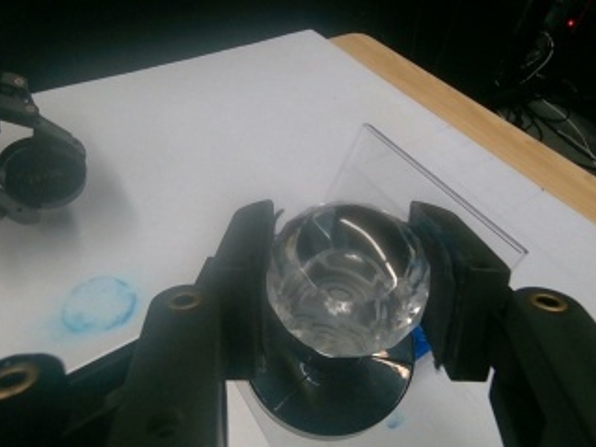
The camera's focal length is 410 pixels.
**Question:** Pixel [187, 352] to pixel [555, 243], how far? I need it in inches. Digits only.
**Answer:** 15

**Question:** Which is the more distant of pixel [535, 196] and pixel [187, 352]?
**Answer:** pixel [535, 196]

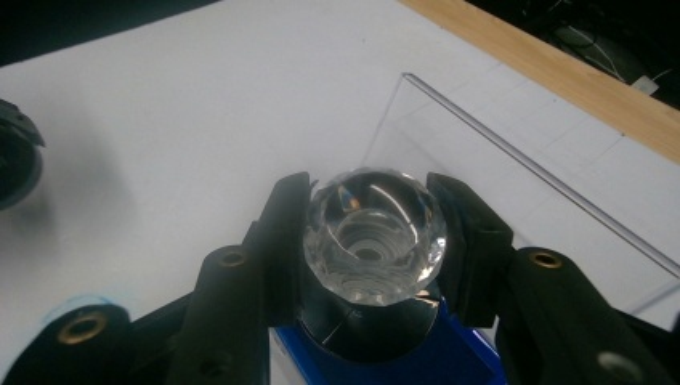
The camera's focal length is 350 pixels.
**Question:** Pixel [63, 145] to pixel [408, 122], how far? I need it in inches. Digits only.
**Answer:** 11

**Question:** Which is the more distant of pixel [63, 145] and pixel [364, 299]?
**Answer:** pixel [63, 145]

